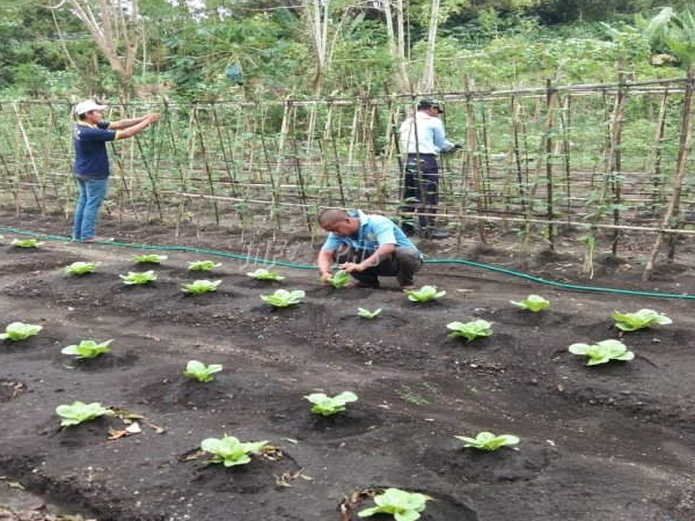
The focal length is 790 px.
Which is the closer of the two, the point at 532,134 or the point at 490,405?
the point at 490,405

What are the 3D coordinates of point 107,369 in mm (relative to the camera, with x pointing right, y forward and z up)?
(-1387, 4483, -632)

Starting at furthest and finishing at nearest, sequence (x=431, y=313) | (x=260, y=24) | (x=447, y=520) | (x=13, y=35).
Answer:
(x=13, y=35)
(x=260, y=24)
(x=431, y=313)
(x=447, y=520)

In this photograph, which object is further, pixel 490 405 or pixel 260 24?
pixel 260 24

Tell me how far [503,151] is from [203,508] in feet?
22.3

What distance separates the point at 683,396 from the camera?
12.9ft

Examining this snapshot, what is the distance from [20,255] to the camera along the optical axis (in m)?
7.68

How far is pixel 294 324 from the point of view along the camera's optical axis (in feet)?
17.2

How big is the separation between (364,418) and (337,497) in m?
0.70

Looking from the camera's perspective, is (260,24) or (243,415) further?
(260,24)

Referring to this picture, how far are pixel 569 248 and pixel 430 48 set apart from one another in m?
7.39

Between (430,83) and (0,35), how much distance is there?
13.7 metres

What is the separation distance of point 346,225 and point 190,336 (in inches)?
51.1

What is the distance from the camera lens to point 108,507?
9.98 ft

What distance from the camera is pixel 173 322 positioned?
5568 mm

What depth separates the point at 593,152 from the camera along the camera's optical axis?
23.6 feet

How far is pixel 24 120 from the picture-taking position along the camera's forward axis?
36.0ft

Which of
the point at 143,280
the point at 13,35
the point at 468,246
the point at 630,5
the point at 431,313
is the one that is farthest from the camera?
the point at 630,5

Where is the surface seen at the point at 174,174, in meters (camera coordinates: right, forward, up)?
(-2.11, 9.49, 1.05)

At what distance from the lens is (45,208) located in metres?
10.4

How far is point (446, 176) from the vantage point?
7.43 metres

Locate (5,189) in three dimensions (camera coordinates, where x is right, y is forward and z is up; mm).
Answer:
(-4826, 10870, 1005)

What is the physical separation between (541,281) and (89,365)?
342 centimetres
